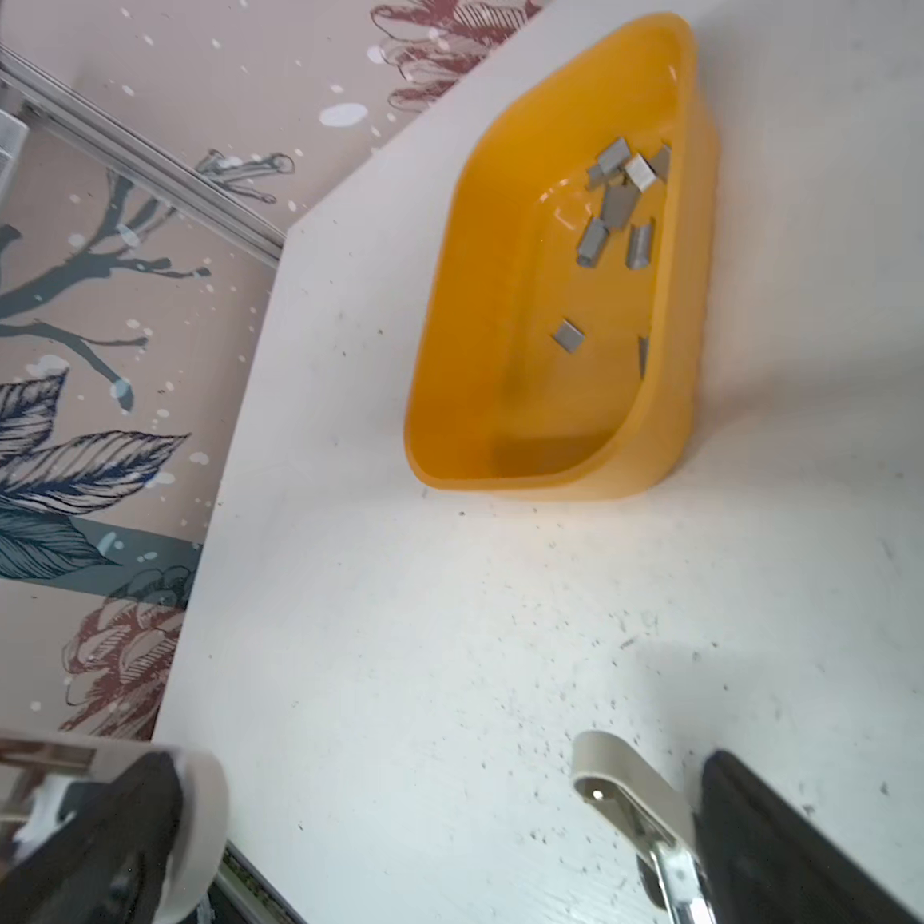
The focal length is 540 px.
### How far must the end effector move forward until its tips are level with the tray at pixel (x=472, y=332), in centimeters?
30.5cm

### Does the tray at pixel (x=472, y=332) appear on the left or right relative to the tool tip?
right

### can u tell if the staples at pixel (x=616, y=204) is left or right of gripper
right

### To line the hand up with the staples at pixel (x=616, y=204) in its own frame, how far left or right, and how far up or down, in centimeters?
right: 11.5cm, then up: 7.5cm

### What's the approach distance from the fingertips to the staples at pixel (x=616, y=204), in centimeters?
30.9cm

